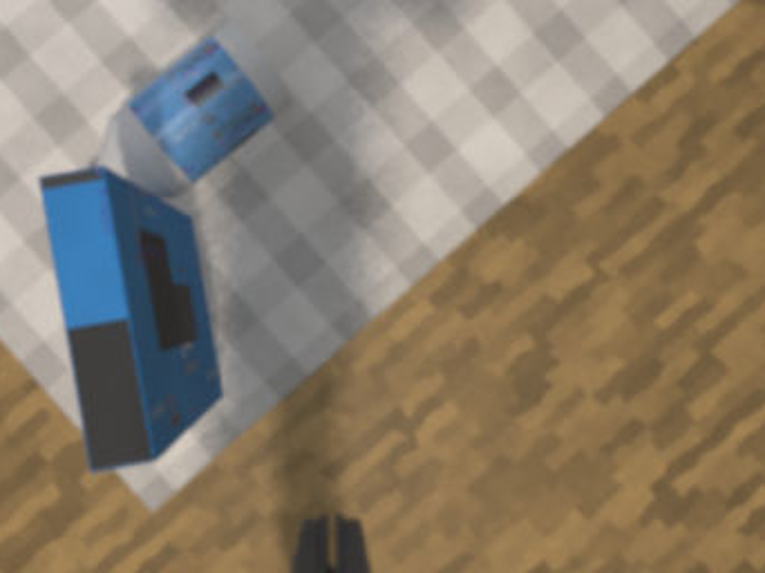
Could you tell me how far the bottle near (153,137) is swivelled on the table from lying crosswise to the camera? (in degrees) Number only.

39

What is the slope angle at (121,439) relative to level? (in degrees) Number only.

0

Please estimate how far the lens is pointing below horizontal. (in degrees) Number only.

86

